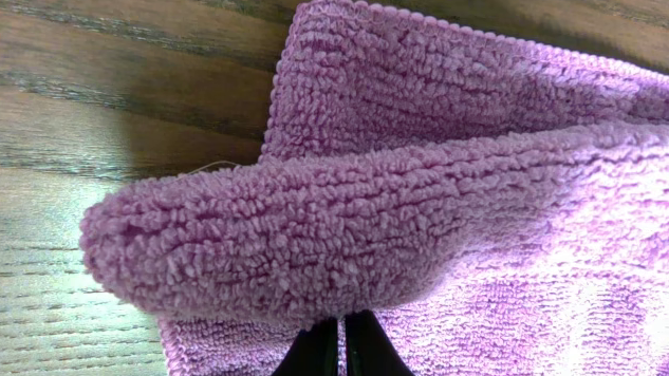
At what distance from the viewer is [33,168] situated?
0.221 ft

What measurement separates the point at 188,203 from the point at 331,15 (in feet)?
0.151

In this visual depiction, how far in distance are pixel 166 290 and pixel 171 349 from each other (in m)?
0.028

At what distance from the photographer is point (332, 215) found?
7.0 centimetres

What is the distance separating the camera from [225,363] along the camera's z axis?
0.088 metres

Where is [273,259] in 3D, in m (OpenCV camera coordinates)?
(-0.012, 0.014, 0.069)

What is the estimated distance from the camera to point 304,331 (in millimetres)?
76

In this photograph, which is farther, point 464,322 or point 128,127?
point 464,322

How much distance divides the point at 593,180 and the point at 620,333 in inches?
3.08

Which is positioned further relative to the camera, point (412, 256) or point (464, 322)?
point (464, 322)

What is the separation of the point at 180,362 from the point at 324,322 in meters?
0.039

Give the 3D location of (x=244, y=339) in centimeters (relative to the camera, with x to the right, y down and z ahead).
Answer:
(-2.3, 3.9, 8.7)

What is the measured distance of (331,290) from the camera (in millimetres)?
75

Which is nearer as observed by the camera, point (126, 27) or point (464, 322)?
point (126, 27)

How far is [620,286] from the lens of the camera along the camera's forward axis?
0.113 m

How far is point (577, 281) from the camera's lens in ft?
0.352

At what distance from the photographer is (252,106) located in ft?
0.244

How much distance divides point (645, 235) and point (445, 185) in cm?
7.3

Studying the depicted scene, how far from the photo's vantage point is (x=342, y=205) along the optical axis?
70 mm

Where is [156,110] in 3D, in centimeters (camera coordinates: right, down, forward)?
(-3.6, -1.6, 7.0)
